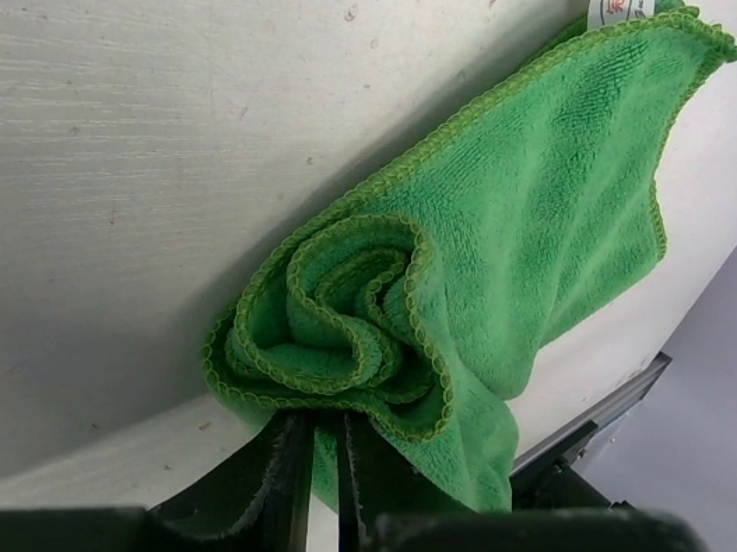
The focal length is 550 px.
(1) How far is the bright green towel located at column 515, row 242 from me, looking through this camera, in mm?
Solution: 179
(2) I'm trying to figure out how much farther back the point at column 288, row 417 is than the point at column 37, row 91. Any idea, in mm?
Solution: 35
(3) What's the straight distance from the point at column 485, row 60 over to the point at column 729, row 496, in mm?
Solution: 760
